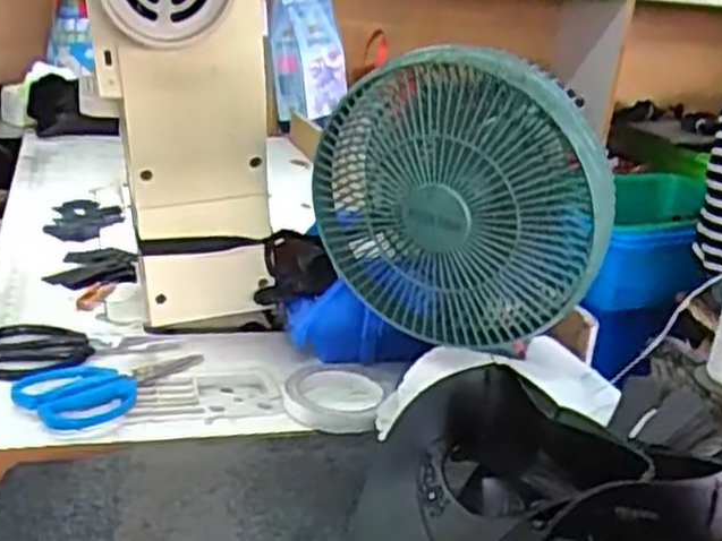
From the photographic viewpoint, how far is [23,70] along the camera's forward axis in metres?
1.927

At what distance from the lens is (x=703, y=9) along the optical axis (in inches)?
100.65

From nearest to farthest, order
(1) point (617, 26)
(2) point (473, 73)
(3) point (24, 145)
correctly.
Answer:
(2) point (473, 73)
(3) point (24, 145)
(1) point (617, 26)

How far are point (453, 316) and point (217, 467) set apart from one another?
0.744 ft

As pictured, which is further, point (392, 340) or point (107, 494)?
point (392, 340)

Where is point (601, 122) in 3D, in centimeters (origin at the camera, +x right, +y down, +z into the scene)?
(58.7, -36.2, 219.1)

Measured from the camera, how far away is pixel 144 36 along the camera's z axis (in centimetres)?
81.0

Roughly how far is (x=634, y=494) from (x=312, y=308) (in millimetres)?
444

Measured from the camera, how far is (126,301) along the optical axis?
3.163 feet

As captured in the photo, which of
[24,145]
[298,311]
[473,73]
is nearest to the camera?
[473,73]

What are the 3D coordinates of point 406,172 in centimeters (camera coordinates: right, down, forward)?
(3.7, -8.0, 72.4)

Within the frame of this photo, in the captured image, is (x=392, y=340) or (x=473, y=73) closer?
(x=473, y=73)

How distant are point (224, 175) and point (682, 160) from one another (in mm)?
1928

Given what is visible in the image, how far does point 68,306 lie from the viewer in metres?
0.968

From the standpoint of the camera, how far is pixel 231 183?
0.864 m

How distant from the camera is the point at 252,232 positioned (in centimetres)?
91.8

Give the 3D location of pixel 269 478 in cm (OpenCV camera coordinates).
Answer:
(-6.8, 15.5, 65.5)

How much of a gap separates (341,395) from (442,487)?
247 mm

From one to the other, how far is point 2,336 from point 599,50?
1747mm

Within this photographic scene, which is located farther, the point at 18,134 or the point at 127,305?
the point at 18,134

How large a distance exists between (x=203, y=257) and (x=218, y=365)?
10.9cm

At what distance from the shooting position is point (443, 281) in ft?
2.364

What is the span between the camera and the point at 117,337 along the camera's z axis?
34.11 inches
